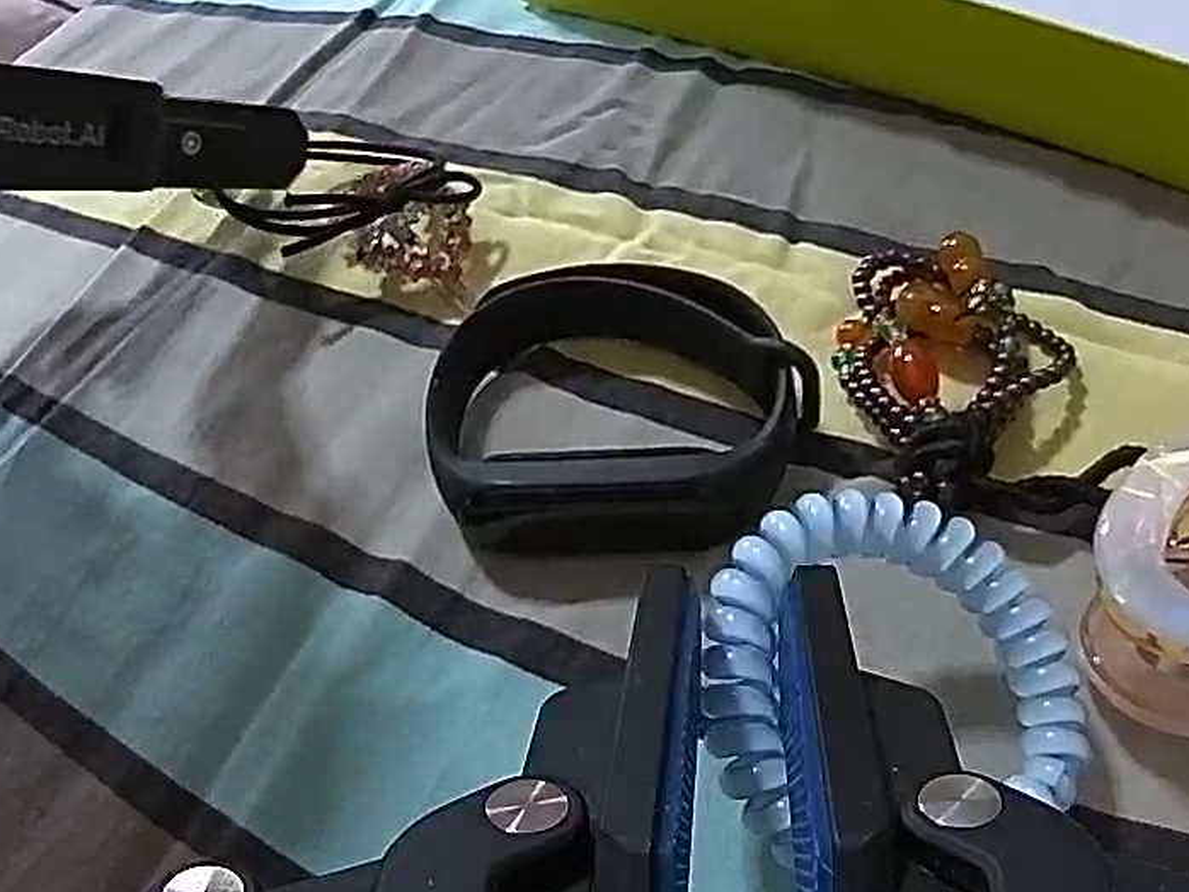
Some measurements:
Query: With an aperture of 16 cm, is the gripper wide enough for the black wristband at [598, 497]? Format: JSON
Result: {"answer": true}
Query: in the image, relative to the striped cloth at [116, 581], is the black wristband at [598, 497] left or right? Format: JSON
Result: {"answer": "right"}
